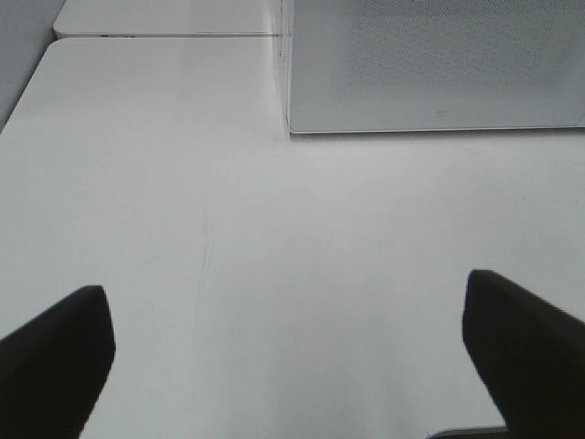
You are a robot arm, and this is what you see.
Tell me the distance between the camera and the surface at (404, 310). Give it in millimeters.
Around 393 mm.
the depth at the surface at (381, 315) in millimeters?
It's 390 mm away.
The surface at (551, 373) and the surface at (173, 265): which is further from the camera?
The surface at (173, 265) is more distant.
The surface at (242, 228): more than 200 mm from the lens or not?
Yes.
